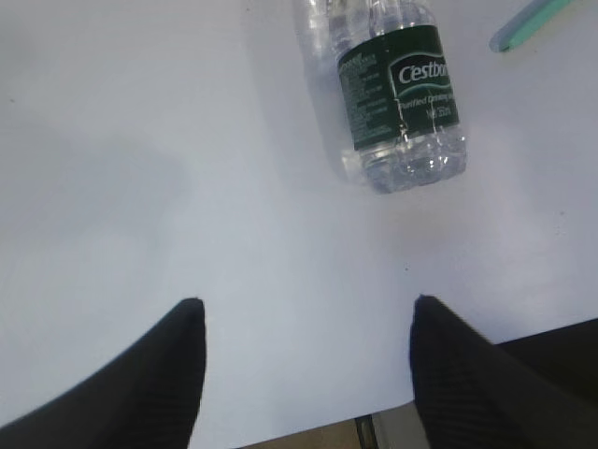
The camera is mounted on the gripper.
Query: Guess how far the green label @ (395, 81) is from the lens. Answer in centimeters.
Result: Roughly 24 cm.
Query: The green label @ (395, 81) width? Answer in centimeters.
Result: About 6 cm across.
